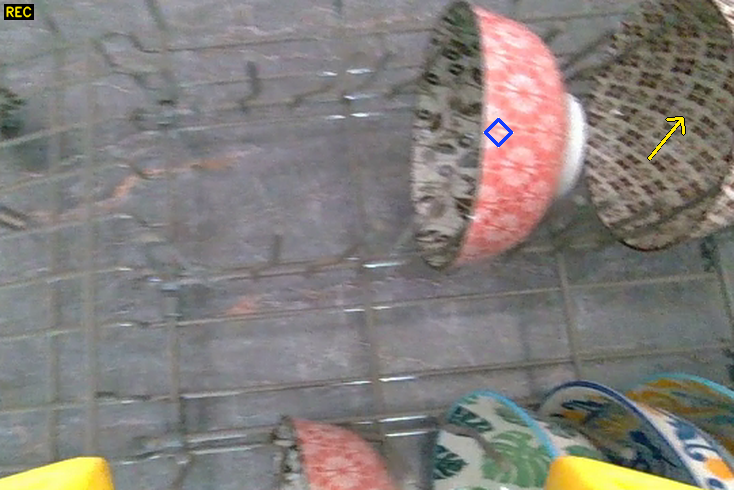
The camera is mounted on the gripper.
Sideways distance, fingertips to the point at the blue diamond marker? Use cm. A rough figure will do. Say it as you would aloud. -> Six centimetres to the right.
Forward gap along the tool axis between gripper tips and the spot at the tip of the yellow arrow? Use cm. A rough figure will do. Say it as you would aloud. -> Twenty-two centimetres.
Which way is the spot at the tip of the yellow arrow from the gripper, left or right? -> Right.
